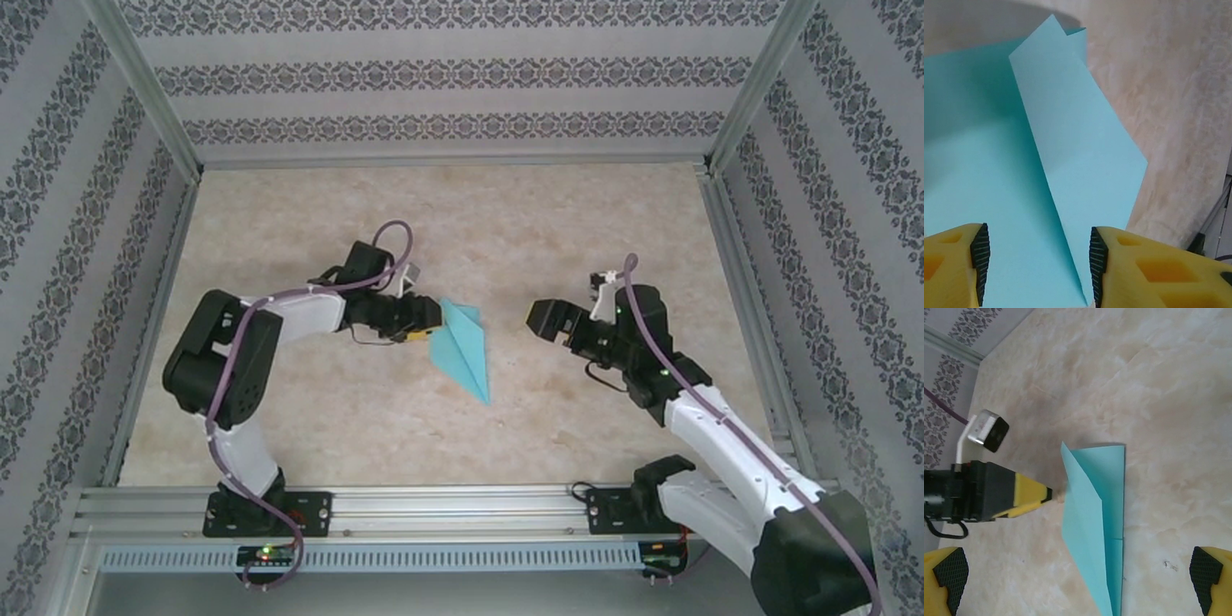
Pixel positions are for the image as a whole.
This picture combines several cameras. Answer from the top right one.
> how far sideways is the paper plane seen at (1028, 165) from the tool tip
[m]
0.006 metres to the left
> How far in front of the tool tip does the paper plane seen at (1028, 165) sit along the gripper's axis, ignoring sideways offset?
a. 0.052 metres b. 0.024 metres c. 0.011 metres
a
